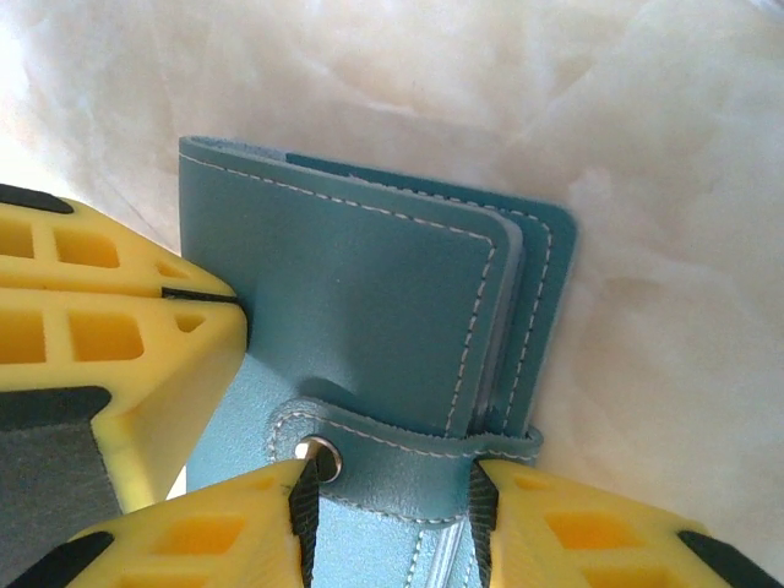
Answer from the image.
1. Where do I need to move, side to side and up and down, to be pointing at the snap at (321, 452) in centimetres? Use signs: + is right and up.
(-1.4, +0.4)
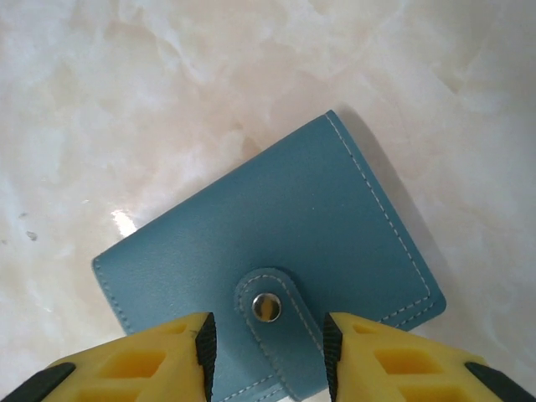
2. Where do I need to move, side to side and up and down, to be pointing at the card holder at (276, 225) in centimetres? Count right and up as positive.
(+0.2, +1.8)
